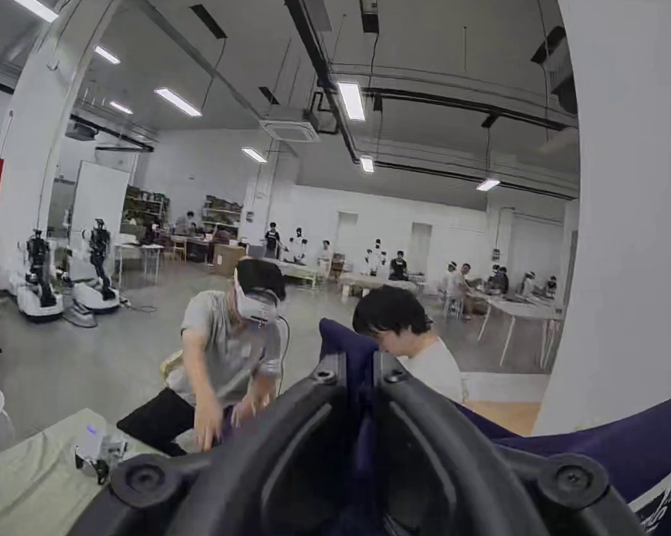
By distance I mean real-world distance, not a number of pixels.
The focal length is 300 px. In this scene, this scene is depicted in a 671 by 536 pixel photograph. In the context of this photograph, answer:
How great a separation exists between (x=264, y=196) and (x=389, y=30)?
587.8 cm

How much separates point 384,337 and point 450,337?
440.2 centimetres

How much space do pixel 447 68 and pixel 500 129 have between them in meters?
3.020

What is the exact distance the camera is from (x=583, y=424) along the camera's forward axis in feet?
2.548

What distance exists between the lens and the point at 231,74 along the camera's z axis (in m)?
6.413

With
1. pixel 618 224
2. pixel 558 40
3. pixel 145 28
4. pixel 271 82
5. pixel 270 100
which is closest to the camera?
pixel 618 224

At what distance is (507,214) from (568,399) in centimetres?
841.5

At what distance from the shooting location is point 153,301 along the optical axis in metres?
4.160

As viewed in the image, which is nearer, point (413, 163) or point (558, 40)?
point (558, 40)

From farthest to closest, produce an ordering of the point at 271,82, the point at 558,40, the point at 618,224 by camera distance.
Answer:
1. the point at 271,82
2. the point at 558,40
3. the point at 618,224

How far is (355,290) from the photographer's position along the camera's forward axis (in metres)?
7.895

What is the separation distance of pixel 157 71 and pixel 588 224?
29.811 ft

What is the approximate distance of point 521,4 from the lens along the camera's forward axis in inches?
103.02

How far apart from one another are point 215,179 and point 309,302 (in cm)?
531.7

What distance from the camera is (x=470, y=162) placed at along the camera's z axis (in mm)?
8193

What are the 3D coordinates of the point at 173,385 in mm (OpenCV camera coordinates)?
(-751, 554, 1184)

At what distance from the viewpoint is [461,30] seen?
12.103 ft

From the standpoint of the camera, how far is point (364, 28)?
166.38 inches

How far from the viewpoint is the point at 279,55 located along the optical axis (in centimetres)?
540.2

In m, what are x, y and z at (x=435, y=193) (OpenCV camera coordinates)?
(2.946, -2.174, 8.133)

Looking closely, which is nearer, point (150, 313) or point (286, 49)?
point (150, 313)

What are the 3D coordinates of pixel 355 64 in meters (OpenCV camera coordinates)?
(0.357, -4.272, 5.221)

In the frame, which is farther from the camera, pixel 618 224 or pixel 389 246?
pixel 389 246
